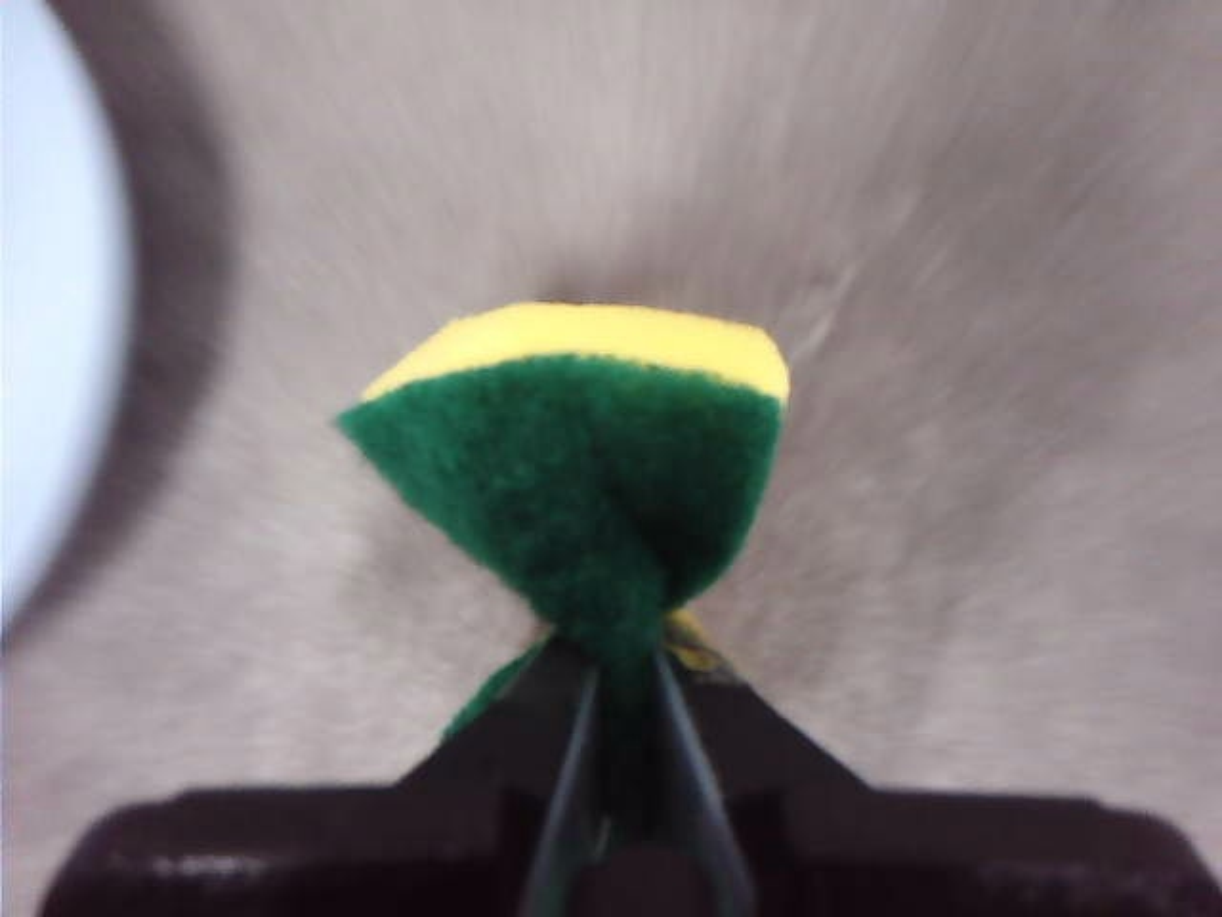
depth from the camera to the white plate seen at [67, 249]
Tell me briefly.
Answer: Looks like 16.9 centimeters.
